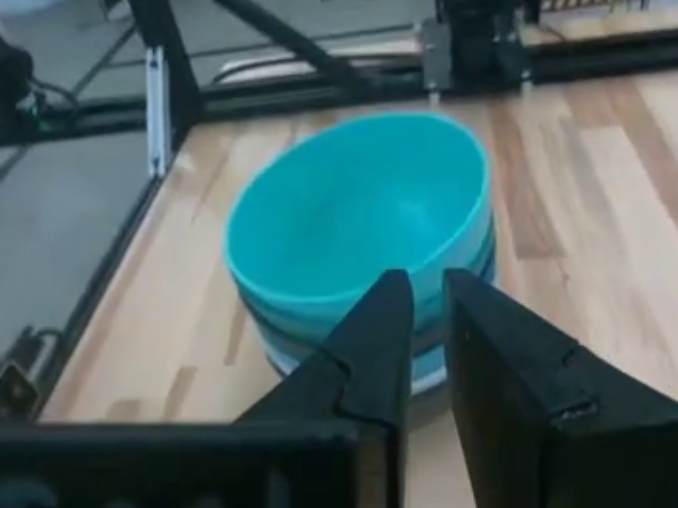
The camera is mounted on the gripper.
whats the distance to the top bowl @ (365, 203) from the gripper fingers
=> Approx. 287 mm
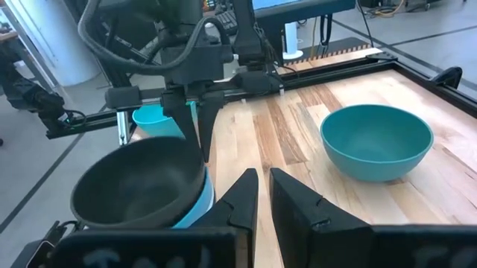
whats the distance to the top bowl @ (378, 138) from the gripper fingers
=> Approx. 387 mm
